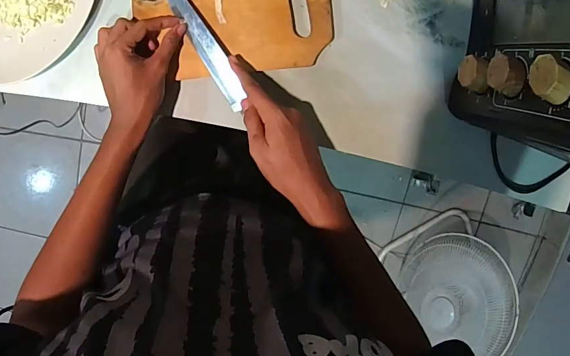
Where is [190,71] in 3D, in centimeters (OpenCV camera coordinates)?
(-10.7, -12.6, 45.8)

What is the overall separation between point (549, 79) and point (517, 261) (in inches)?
70.80

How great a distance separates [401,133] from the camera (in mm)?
526

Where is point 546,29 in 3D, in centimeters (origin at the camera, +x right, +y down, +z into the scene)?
(39.9, -22.3, 49.0)

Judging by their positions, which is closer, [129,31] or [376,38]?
[129,31]

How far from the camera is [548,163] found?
1.869 feet

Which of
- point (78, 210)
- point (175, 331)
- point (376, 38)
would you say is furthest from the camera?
point (376, 38)

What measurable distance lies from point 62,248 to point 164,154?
29.5 cm

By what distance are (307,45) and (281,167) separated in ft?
0.526

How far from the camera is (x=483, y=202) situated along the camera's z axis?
5.218ft

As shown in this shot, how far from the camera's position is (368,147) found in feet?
1.712

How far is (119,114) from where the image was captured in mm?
408

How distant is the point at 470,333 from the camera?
1.133 metres

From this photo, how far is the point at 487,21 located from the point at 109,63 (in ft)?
1.477

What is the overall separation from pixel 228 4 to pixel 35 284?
1.243 ft

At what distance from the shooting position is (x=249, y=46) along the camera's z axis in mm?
459

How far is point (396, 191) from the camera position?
4.985 feet

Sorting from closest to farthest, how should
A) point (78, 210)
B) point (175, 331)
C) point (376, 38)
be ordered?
point (175, 331) < point (78, 210) < point (376, 38)

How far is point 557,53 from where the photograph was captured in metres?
0.313

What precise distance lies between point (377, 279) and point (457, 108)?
0.246 meters

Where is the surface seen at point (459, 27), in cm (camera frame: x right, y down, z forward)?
(24.5, -20.5, 49.8)

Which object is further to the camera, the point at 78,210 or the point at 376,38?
the point at 376,38
